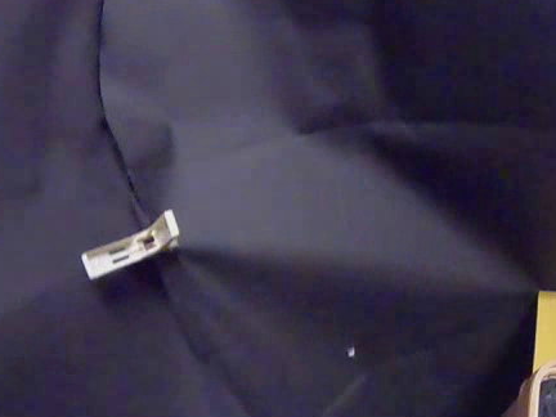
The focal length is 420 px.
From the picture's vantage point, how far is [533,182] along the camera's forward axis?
0.360 m

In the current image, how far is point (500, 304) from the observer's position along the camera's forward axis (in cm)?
42.5

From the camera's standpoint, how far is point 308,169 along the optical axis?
39.7 centimetres

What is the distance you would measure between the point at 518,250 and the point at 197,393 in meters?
0.374

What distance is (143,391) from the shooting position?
0.996ft

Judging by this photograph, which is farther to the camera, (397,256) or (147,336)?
(397,256)

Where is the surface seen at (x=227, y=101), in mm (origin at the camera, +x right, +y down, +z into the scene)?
(-55, -114, 379)

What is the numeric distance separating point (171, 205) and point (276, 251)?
0.357 ft

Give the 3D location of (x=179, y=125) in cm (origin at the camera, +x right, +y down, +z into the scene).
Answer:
(-9.2, -8.5, 35.9)

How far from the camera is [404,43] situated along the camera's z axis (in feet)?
1.169

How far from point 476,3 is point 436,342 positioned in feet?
1.412

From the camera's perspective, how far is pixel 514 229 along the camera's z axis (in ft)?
1.297

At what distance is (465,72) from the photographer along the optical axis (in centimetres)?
34.3

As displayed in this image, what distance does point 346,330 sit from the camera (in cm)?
42.0

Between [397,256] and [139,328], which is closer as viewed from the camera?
[139,328]

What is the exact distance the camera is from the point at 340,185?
402 mm

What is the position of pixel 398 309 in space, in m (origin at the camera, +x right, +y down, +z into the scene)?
(0.130, 0.125, 0.428)

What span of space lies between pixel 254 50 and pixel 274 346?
1.060 feet

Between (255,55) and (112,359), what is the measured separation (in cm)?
31.6

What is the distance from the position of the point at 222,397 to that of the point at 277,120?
0.289 metres
